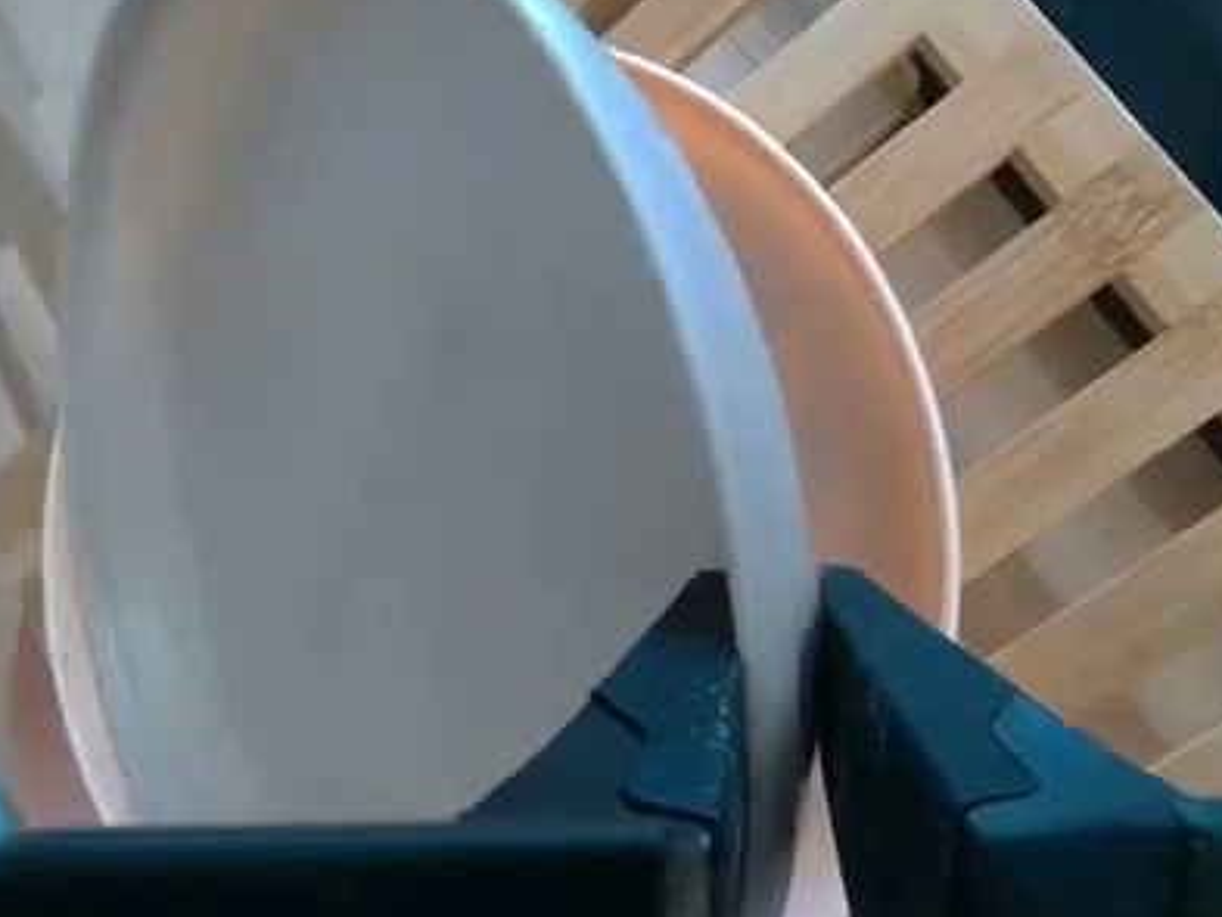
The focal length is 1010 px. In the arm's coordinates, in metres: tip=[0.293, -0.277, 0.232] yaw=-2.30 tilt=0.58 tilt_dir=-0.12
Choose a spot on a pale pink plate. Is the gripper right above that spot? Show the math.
Pale pink plate: at (893, 474)
Spot straight below the gripper: (972, 572)
Gap right in the picture ≈ 0.005 m, ignoring height (the point only appears left of the landing spot because of the viewpoint)
Gap up in the picture ≈ 0.019 m
Picture right, in the arm's axes = (cos(yaw), sin(yaw)) = (cos(-2.30), sin(-2.30)) = (-0.666, -0.746)
Picture up, in the arm's axes = (-sin(yaw), cos(yaw)) = (0.746, -0.666)
Move = gap right * picture right + gap up * picture up = 0.005 * (-0.666, -0.746) + 0.019 * (0.746, -0.666) = (0.011, -0.016) m
Goal = tip + move = (0.293, -0.277) + (0.011, -0.016) = (0.304, -0.293) m
Distance to move = sqrt(0.011^2 + (-0.016)^2) = 0.019 m
Lined up (within 0.02 m)? 0.019 < 0.02, so yes
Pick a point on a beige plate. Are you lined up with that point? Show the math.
Beige plate: at (387, 414)
Spot straight below the gripper: (972, 572)
Gap right in the picture ≈ -0.069 m
Gap up in the picture ≈ 0.028 m
Picture right, in the arm's axes = (cos(yaw), sin(yaw)) = (cos(-2.30), sin(-2.30)) = (-0.666, -0.746)
Picture up, in the arm's axes = (-sin(yaw), cos(yaw)) = (0.746, -0.666)
Move = gap right * picture right + gap up * picture up = -0.069 * (-0.666, -0.746) + 0.028 * (0.746, -0.666) = (0.067, 0.033) m
Goal = tip + move = (0.293, -0.277) + (0.067, 0.033) = (0.360, -0.244) m
Distance to move = sqrt(0.067^2 + 0.033^2) = 0.075 m
Lined up (within 0.02 m)? 0.075 >= 0.02, so no
